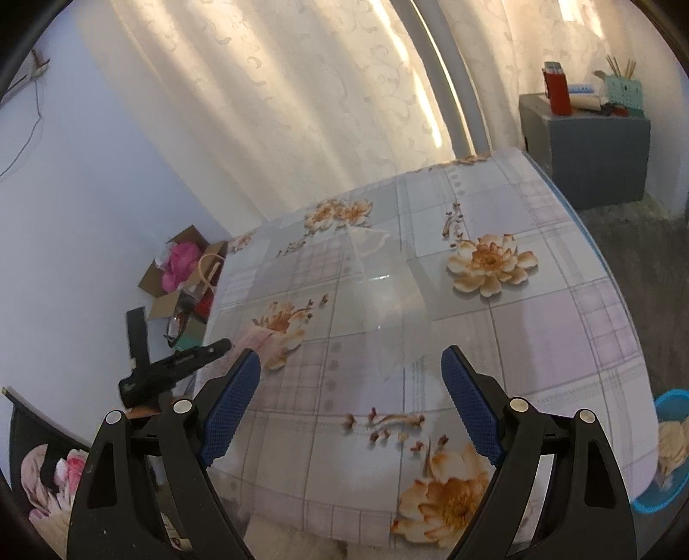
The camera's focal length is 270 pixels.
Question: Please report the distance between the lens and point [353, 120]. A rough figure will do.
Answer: About 88 centimetres.

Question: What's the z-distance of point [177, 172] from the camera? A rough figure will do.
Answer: About 91 centimetres.

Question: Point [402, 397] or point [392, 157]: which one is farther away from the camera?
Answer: Point [392, 157].

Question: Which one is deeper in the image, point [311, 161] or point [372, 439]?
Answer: Point [311, 161].

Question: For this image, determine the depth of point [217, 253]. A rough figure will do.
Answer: About 114 centimetres.

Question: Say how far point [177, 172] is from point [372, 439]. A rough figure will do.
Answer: About 124 centimetres.

